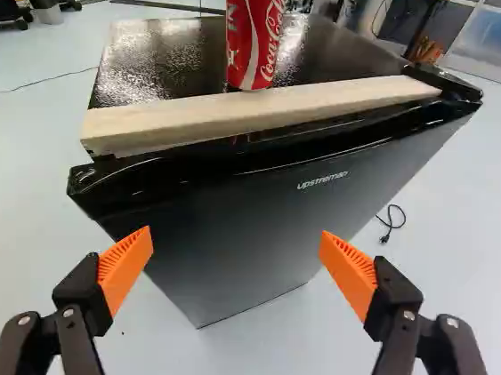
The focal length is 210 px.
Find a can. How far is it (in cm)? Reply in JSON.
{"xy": [257, 27], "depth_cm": 20.1}
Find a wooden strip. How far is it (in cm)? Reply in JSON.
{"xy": [257, 112], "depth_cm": 22.6}
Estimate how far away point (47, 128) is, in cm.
138.0
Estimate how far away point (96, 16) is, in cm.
321.7
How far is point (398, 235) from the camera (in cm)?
107.5
